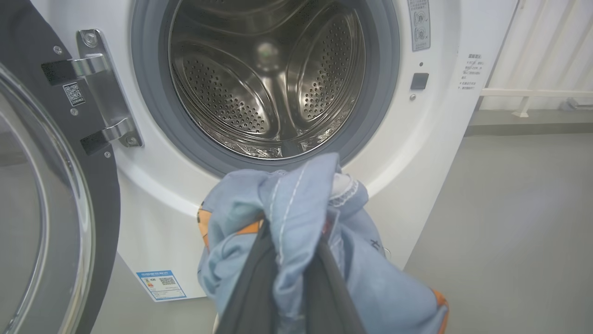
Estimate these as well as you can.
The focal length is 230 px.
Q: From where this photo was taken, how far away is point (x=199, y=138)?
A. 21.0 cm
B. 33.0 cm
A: B
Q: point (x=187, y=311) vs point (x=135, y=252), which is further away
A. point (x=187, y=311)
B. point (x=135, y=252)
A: A
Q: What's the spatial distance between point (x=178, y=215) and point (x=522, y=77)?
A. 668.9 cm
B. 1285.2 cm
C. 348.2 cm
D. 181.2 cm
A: D
